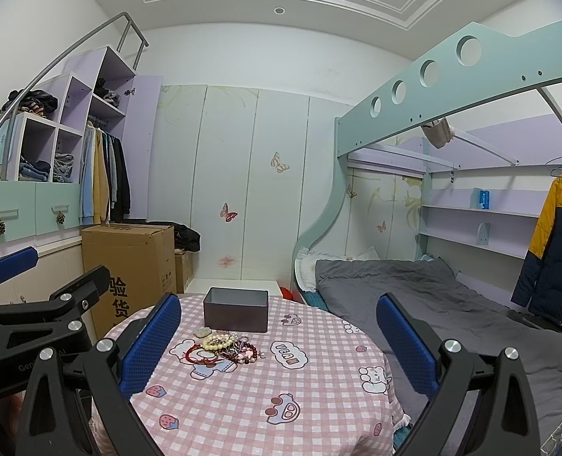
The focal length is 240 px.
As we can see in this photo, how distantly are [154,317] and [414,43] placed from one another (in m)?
2.605

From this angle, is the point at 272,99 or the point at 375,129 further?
the point at 272,99

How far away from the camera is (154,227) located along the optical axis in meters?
1.168

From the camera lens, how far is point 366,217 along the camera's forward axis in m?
1.849

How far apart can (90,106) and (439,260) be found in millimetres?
2701

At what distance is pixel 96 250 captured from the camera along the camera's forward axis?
92.0 cm

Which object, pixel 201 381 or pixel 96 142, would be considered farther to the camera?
pixel 96 142

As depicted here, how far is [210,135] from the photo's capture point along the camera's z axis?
5.305 feet

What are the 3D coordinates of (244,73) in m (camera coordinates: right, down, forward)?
(-0.281, -1.200, 1.610)

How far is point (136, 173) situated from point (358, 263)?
5.484 feet

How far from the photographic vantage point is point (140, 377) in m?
0.066

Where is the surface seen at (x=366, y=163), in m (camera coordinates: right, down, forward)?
(0.662, -0.500, 1.771)

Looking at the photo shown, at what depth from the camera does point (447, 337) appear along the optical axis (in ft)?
2.376

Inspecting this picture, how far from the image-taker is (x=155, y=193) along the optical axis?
5.244 feet

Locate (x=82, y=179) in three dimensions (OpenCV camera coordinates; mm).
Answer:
(-1087, -262, 989)

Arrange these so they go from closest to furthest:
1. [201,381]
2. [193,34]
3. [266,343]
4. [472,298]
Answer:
[201,381], [266,343], [472,298], [193,34]

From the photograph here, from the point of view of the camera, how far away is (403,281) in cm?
139.7

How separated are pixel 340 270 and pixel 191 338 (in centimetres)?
122.0

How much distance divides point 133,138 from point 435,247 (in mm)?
2567

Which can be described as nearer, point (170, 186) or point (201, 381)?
point (201, 381)

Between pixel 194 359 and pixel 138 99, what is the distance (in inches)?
71.57

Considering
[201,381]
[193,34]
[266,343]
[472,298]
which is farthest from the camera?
[193,34]

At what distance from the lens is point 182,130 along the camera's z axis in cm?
157.8
